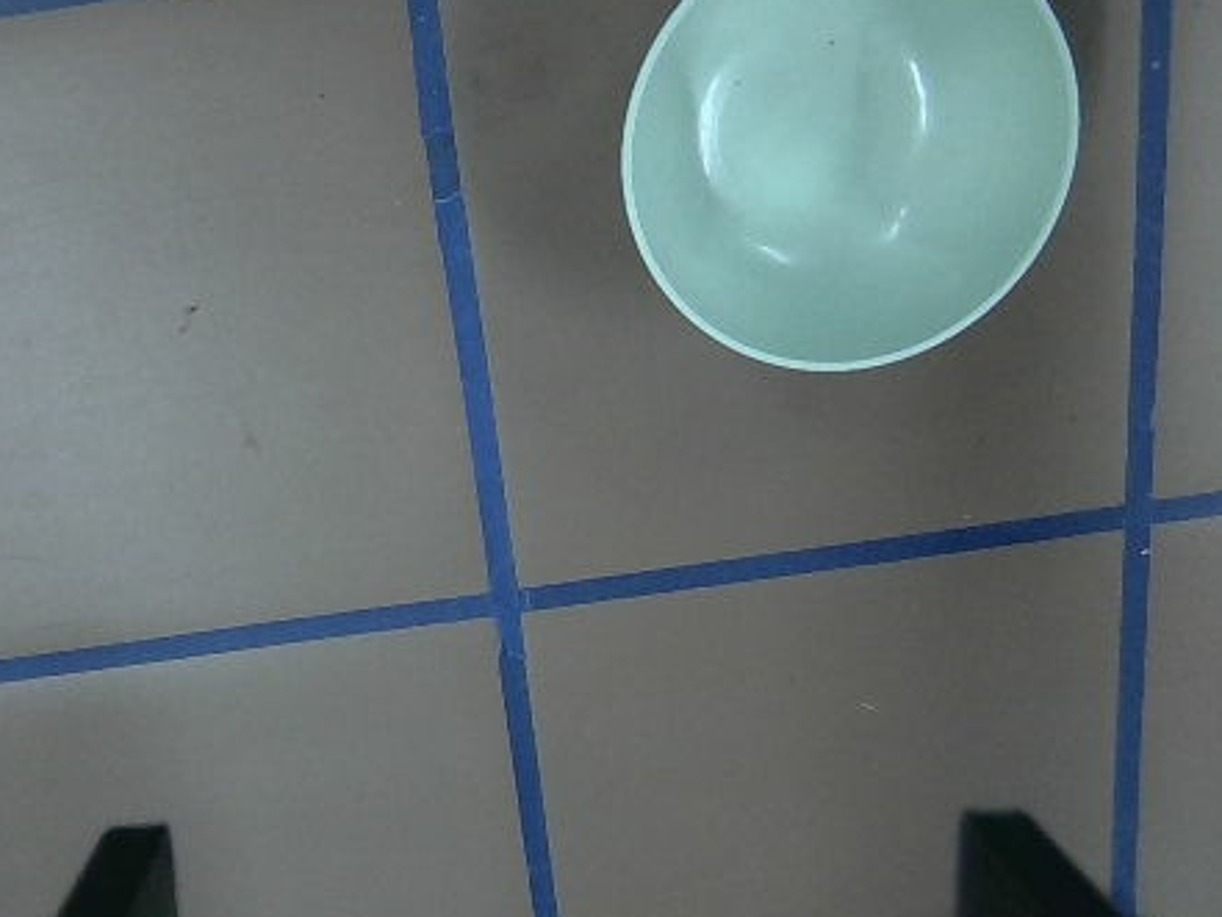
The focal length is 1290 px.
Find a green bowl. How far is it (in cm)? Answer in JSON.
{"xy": [854, 120], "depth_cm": 42.3}
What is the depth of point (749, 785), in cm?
51.3
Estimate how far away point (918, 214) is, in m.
0.424
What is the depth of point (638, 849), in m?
0.522
